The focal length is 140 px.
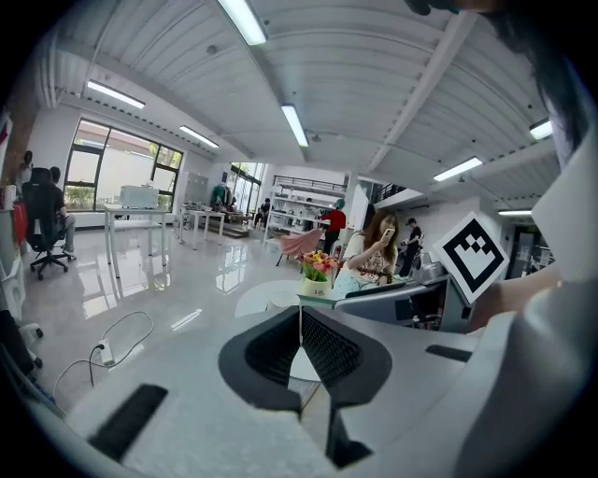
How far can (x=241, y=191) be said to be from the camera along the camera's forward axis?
5233 millimetres

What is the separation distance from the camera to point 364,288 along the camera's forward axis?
1.073m

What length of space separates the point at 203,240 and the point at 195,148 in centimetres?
323.1

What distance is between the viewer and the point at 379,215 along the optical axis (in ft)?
3.543

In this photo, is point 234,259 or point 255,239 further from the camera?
point 255,239

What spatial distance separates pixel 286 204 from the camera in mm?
3896

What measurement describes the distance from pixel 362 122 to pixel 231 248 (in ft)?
11.867

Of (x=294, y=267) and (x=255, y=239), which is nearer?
(x=294, y=267)

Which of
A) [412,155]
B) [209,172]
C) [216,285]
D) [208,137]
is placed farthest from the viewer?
[209,172]

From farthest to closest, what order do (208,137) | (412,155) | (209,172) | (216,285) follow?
(209,172)
(208,137)
(412,155)
(216,285)

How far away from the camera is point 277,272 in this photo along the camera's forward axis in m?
2.386

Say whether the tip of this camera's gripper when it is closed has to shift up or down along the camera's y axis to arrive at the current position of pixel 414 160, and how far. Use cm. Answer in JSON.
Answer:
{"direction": "up", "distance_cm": 180.9}

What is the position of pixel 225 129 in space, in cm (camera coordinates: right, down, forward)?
(-180.6, -268.4, 275.6)

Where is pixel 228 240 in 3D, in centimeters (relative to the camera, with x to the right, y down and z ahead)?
(-190.2, 7.2, 359.7)

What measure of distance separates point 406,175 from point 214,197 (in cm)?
649.4

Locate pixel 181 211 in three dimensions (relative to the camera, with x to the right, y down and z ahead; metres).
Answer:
(-2.291, -0.516, 2.286)

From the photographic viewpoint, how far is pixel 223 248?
9.498 feet

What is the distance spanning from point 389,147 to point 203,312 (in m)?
3.708

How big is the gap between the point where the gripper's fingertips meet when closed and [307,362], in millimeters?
271

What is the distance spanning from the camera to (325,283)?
564 mm

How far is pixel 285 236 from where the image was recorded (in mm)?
2575

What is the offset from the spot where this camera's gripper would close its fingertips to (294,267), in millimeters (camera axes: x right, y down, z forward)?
(-88, 529, 2613)

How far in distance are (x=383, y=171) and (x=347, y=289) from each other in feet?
13.089

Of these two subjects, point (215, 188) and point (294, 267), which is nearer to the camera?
point (294, 267)

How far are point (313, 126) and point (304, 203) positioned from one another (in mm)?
1823

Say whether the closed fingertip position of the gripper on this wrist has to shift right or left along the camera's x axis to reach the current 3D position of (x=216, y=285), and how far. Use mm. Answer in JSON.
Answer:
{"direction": "left", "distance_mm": 1036}

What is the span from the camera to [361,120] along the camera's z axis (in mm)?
1891
